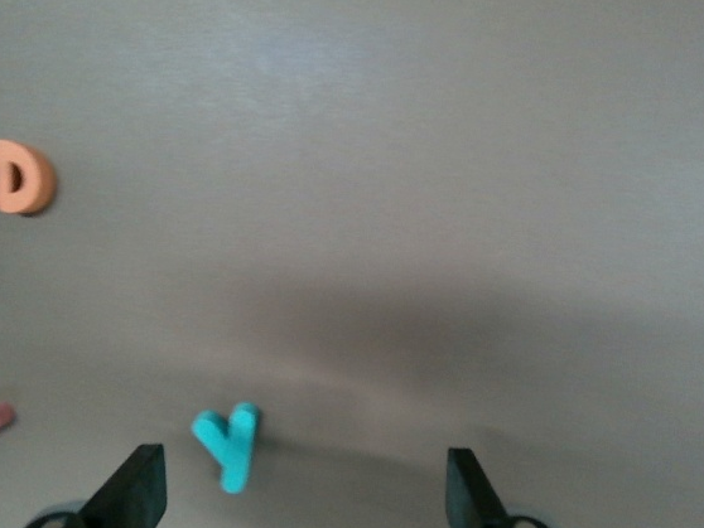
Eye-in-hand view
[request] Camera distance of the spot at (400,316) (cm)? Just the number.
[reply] 18.4
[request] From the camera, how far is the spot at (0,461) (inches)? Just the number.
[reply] 7.6
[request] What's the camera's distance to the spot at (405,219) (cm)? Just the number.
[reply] 17.9
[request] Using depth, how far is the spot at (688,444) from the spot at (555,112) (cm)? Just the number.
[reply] 13.9
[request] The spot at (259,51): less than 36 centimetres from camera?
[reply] Yes.
